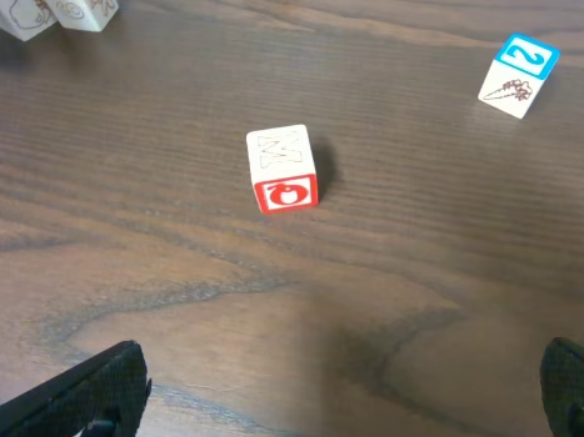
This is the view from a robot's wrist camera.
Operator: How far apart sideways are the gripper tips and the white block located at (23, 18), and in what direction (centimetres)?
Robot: left 21.5 centimetres
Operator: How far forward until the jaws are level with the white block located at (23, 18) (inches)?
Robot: approx. 9.2 inches
